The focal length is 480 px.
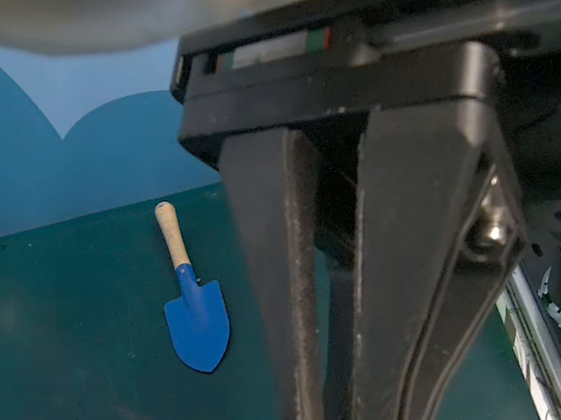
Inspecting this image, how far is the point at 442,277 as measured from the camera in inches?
3.70

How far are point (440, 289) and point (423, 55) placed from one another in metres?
0.042

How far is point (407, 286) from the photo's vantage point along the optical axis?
0.311 feet

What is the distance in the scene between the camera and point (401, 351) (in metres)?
0.095

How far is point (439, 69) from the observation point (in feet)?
0.310

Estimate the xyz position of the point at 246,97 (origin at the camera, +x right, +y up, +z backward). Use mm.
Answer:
(-8, 23, -120)

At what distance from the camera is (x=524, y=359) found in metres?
0.371

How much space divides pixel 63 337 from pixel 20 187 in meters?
0.240

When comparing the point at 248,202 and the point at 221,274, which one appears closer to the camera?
the point at 248,202

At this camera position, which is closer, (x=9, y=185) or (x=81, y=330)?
(x=81, y=330)

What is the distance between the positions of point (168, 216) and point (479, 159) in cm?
48.1

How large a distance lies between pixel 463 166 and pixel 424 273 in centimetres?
2.0

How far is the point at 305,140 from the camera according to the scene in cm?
11.5

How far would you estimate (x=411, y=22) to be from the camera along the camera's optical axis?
101mm

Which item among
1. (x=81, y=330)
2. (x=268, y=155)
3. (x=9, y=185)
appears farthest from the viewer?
(x=9, y=185)

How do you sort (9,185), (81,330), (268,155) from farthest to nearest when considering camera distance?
(9,185) → (81,330) → (268,155)

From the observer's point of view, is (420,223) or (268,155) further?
(268,155)

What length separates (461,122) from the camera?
0.091 m

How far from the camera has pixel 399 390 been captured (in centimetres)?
9.6

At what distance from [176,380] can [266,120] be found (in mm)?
371

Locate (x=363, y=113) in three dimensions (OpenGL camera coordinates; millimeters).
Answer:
(17, 17, -102)

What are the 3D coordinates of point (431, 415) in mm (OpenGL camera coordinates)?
(35, -45, -106)

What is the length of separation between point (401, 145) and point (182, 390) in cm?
38.3
